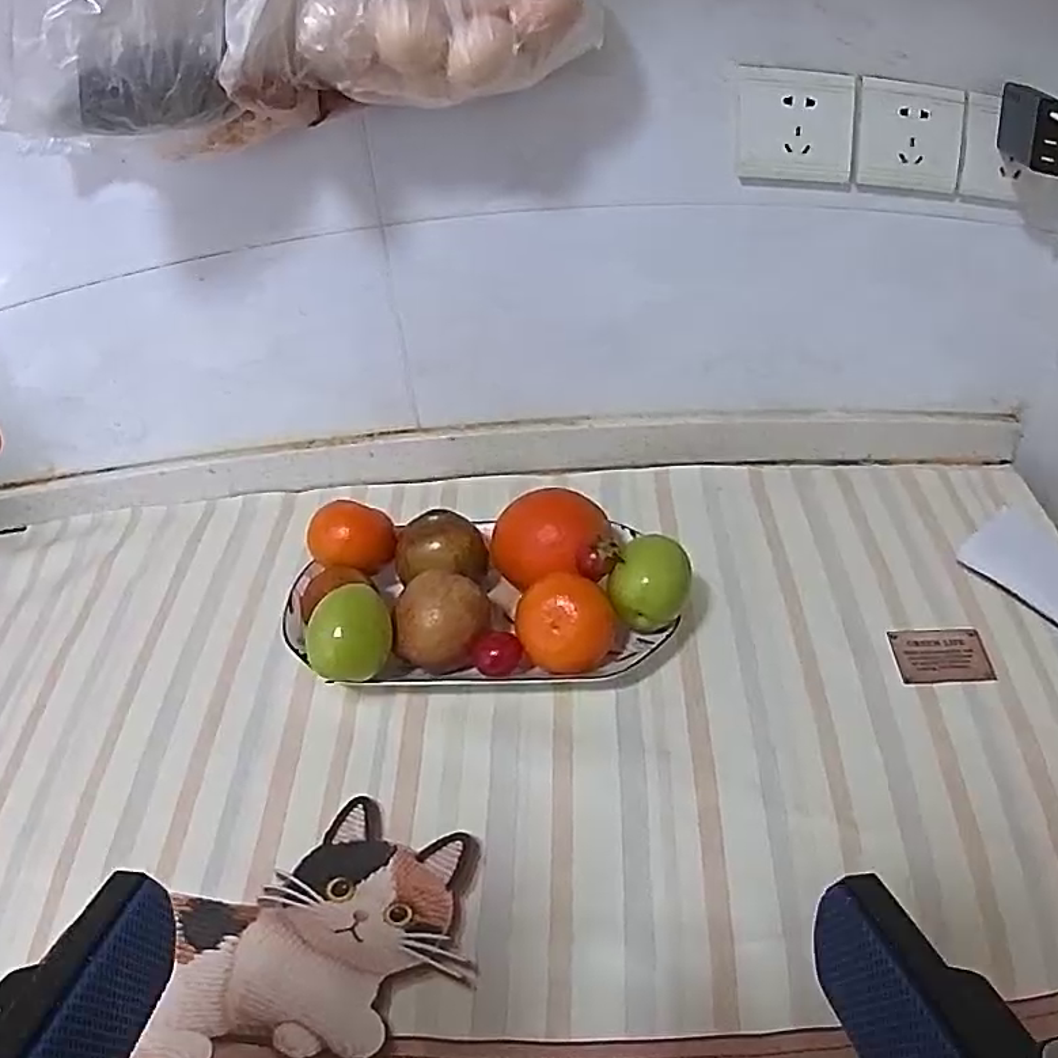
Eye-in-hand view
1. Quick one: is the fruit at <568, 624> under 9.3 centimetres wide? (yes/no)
yes
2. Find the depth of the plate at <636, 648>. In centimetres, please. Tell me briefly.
Estimated at 54.9 centimetres.
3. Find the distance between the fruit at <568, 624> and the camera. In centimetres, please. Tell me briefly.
Around 51.3 centimetres.
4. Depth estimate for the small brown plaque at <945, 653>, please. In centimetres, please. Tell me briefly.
Estimated at 53.3 centimetres.
